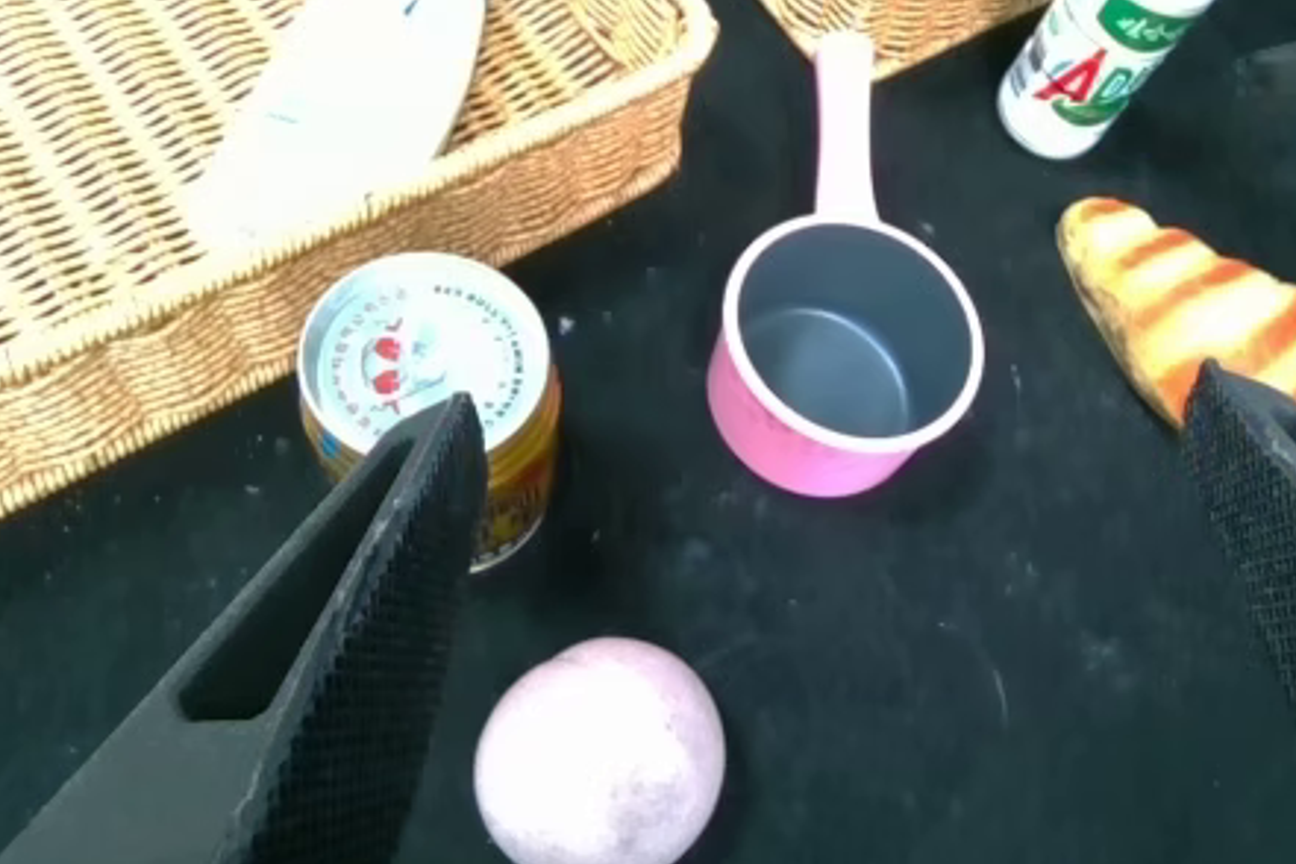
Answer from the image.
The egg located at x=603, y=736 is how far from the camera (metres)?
approx. 0.248 m

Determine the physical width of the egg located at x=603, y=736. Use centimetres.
approx. 6.6 cm

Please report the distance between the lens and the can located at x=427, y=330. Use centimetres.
approx. 24.1 cm

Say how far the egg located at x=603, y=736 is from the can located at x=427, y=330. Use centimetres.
approx. 11.4 cm

